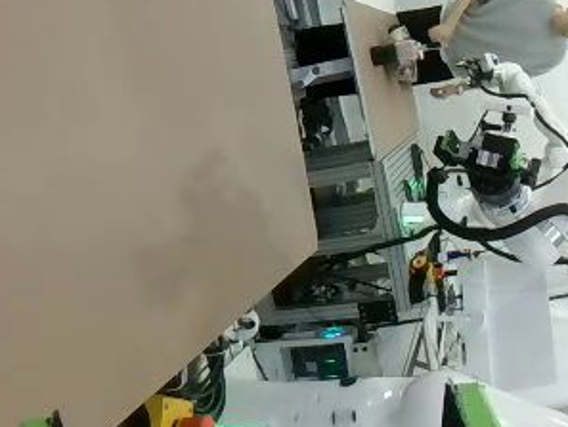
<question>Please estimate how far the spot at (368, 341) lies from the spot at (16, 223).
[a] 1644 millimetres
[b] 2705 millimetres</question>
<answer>b</answer>
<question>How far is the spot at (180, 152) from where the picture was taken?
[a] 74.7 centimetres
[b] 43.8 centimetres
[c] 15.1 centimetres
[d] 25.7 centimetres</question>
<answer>a</answer>
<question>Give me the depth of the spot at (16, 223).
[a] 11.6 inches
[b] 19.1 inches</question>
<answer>b</answer>
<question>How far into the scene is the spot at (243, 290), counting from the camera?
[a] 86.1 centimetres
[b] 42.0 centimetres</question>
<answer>a</answer>
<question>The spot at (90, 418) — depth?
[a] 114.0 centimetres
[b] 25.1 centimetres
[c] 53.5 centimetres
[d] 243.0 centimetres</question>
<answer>c</answer>
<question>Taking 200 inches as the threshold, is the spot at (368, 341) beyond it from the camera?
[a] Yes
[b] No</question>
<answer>b</answer>
